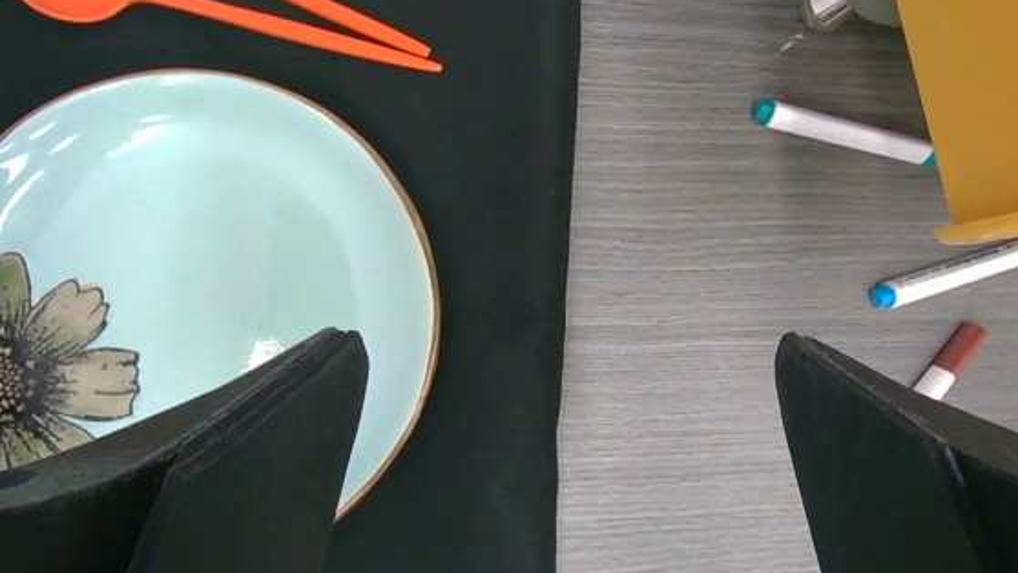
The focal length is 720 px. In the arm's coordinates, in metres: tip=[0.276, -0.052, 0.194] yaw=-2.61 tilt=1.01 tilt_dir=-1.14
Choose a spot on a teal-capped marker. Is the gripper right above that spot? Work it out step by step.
Teal-capped marker: at (776, 115)
Going straight down, the gripper lands at: (512, 347)
Offset right in the picture ≈ 0.125 m
Offset up in the picture ≈ 0.111 m
Picture right, in the arm's axes = (cos(yaw), sin(yaw)) = (cos(-2.61), sin(-2.61)) = (-0.862, -0.507)
Picture up, in the arm's axes = (-sin(yaw), cos(yaw)) = (0.507, -0.862)
Move = offset right * picture right + offset up * picture up = 0.125 * (-0.862, -0.507) + 0.111 * (0.507, -0.862) = (-0.051, -0.159) m
New position = tip + move = (0.276, -0.052) + (-0.051, -0.159) = (0.225, -0.211) m
Length of the move = sqrt((-0.051)^2 + (-0.159)^2) = 0.167 m
Lined up (within 0.02 m)? 0.167 >= 0.02, so no
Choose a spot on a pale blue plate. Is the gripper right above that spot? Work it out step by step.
Pale blue plate: at (196, 212)
Going straight down, the gripper lands at: (512, 347)
Offset right in the picture ≈ -0.133 m
Offset up in the picture ≈ 0.055 m
Picture right, in the arm's axes = (cos(yaw), sin(yaw)) = (cos(-2.61), sin(-2.61)) = (-0.862, -0.507)
Picture up, in the arm's axes = (-sin(yaw), cos(yaw)) = (0.507, -0.862)
Move = offset right * picture right + offset up * picture up = -0.133 * (-0.862, -0.507) + 0.055 * (0.507, -0.862) = (0.143, 0.020) m
New position = tip + move = (0.276, -0.052) + (0.143, 0.020) = (0.419, -0.032) m
Length of the move = sqrt(0.143^2 + 0.020^2) = 0.144 m
Lined up (within 0.02 m)? 0.144 >= 0.02, so no
